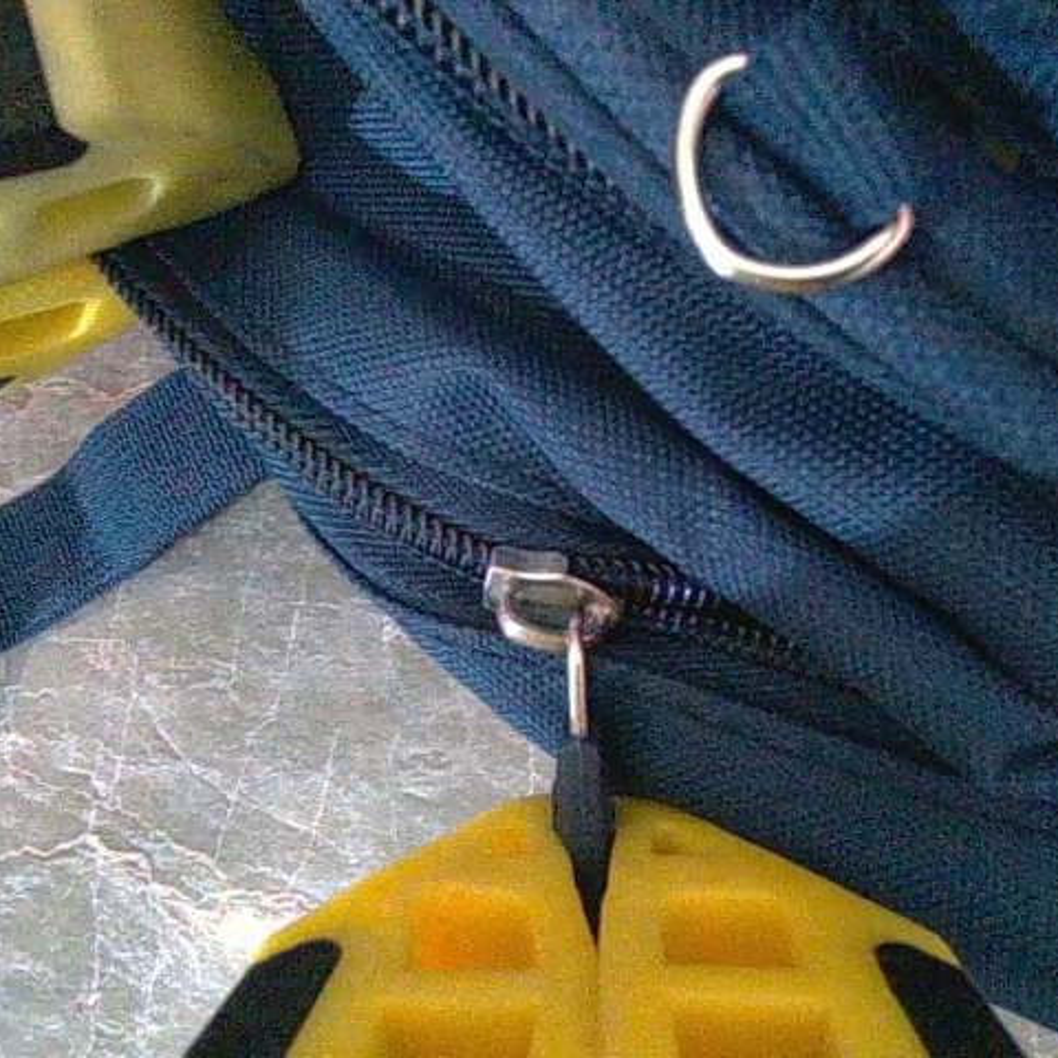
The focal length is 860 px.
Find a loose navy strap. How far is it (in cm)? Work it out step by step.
Position in the image: (47, 538)
Opposite edges: (28, 490), (92, 598)
Size in pixels = sqrt((92 - 28)^2 + (598 - 490)^2) = 126 px
Real size: about 2.1 cm
Depth = focal length * real size / size in pixels = 860 * 2.1 / 126 = 14.3 cm
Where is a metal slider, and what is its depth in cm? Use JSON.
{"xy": [545, 600], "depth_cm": 10.0}
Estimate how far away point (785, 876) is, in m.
0.073
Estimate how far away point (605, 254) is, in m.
0.080
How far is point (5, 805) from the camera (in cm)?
14.1
